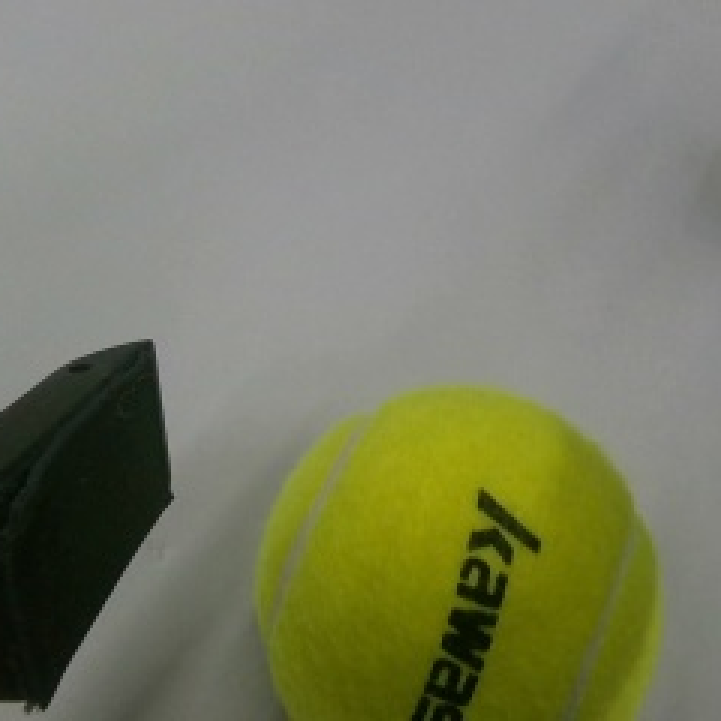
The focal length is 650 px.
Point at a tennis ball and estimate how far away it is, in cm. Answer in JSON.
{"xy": [458, 593], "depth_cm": 8.2}
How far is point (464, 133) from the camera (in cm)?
21.8
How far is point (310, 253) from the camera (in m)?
0.180
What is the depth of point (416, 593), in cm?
8.2
